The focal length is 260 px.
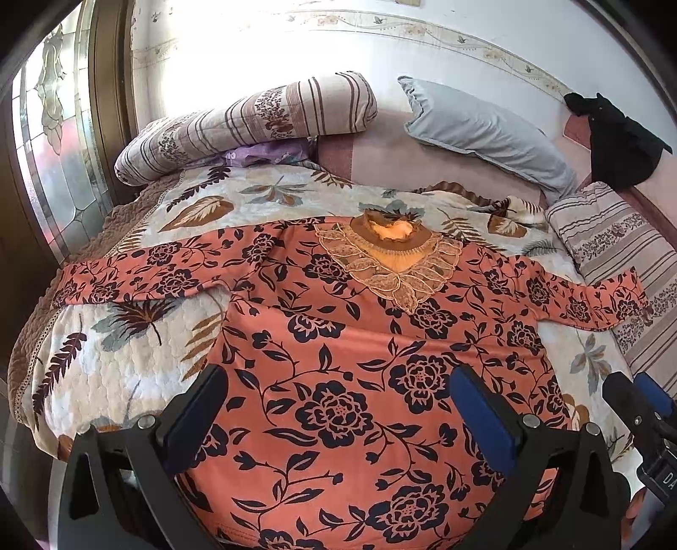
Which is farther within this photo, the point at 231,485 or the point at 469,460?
the point at 469,460

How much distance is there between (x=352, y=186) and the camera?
619 millimetres

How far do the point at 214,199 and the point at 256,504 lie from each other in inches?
21.99

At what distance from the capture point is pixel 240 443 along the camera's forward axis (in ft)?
0.674

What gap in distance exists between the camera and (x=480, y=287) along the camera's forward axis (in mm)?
403

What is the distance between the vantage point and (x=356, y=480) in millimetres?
192

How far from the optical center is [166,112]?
747 mm

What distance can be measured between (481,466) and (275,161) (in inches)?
28.08

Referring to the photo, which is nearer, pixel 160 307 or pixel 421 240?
pixel 160 307

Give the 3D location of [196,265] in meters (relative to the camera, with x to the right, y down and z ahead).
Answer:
(-0.225, -0.040, 0.369)

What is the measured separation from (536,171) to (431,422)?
2.449ft

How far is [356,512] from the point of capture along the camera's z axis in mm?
172

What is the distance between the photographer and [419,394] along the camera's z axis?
0.846 feet

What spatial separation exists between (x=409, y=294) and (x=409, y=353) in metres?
0.113

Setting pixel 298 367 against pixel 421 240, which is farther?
pixel 421 240

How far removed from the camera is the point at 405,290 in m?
0.381

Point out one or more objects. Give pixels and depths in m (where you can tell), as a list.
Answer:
- black garment [613,139]
- leaf-print quilt [127,372]: 0.233 m
- striped bolster [245,122]: 0.467 m
- glass door [55,148]
- grey pillow [486,127]: 0.478 m
- striped cushion [613,241]

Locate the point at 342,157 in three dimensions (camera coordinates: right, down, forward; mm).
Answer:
(12, -360, 636)
